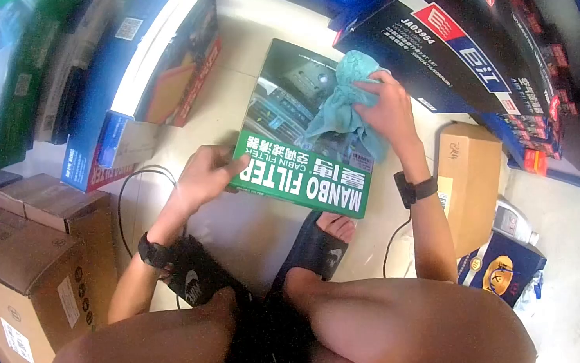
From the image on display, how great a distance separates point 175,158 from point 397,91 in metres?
0.428

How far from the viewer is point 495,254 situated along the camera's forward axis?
56.9 centimetres

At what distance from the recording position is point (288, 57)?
0.418 meters

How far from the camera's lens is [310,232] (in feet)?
1.665

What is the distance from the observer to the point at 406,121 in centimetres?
35.5

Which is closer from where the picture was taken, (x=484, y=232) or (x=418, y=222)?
(x=418, y=222)

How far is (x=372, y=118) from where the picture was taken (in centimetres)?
37.9

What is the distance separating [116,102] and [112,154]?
0.105 metres

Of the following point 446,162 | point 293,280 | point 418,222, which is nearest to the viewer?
point 418,222

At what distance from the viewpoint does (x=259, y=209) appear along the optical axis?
1.668 ft

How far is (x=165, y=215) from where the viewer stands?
281 millimetres

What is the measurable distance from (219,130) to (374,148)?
30.4 centimetres

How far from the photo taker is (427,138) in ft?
1.933

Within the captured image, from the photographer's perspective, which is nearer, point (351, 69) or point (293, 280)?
point (351, 69)

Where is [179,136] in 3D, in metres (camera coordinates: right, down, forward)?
(-0.223, -0.094, 0.445)

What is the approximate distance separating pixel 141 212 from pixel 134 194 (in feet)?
0.139

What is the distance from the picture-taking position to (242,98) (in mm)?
463

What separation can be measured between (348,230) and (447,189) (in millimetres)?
310

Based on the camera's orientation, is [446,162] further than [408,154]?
Yes

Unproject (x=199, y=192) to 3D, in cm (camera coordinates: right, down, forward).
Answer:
(-11.6, 1.3, 29.5)

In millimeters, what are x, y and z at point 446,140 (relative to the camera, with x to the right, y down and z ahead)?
(398, -114, 518)

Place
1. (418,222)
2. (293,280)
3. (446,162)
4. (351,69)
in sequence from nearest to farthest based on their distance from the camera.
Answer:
(418,222), (351,69), (293,280), (446,162)

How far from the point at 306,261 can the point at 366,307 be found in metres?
0.302
